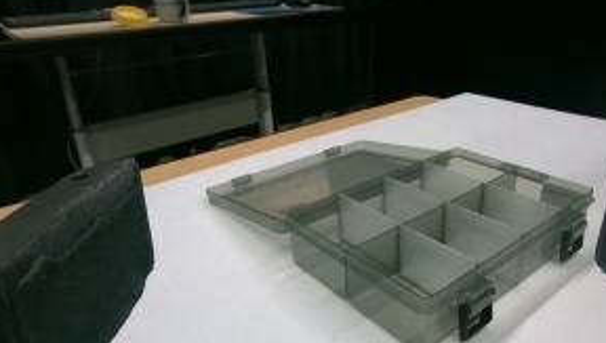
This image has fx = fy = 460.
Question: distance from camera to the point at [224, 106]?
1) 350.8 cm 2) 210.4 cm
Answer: 2

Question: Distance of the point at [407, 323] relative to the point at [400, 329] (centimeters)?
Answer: 0.8 cm.

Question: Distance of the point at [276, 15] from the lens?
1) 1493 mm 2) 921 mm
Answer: 1

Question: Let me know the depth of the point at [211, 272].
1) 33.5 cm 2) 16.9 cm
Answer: 1

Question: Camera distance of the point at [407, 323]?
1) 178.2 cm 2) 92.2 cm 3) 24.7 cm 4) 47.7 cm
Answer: 3

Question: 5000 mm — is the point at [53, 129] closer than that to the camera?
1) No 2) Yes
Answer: 2

